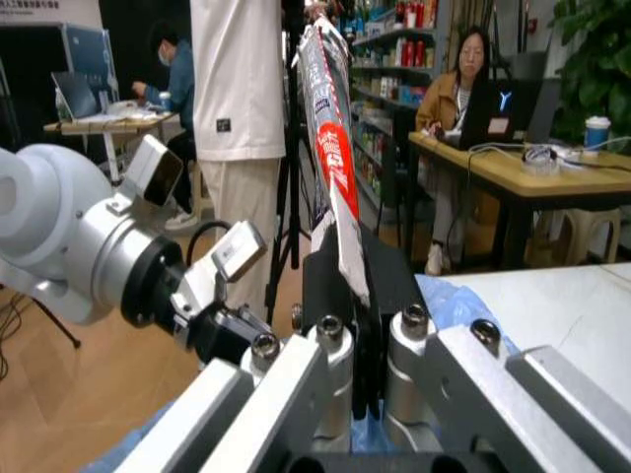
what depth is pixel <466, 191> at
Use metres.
1.85
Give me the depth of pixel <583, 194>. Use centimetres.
114
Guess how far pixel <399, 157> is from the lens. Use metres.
2.21
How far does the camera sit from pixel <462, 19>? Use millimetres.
2979
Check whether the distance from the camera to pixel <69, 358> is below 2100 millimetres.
yes
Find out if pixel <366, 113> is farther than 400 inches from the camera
no
